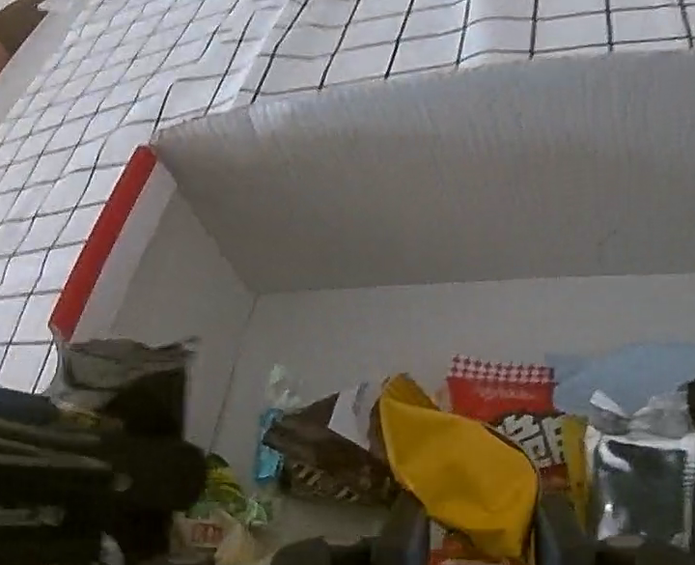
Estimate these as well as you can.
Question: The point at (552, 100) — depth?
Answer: 0.225 m

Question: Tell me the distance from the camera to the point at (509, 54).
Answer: 0.403 m

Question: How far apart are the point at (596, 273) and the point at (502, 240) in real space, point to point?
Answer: 0.042 m

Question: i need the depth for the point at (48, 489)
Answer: 0.117 m

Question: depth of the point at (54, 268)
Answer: 0.458 m

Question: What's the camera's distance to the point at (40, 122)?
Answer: 0.627 m

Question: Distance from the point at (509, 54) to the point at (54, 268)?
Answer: 0.320 m

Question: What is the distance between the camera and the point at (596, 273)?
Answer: 0.285 m

